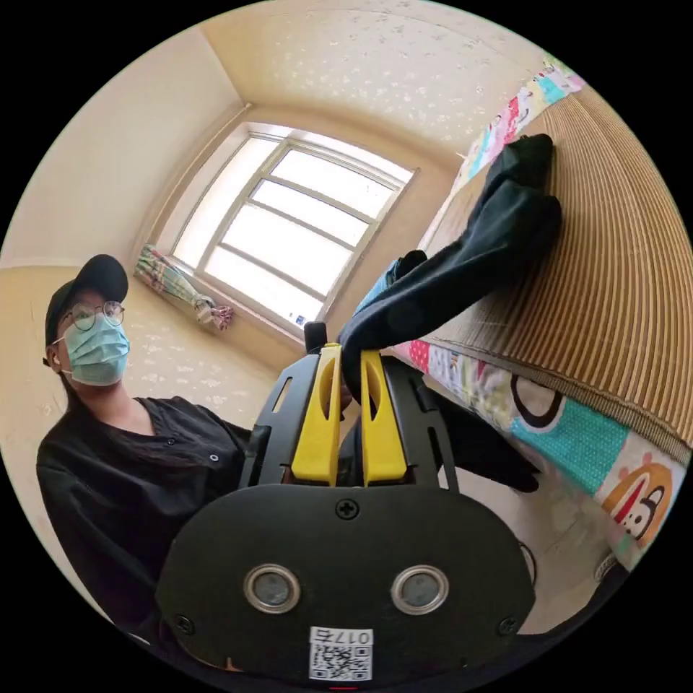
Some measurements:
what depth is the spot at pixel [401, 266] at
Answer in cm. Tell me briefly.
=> 64.7 cm or so.
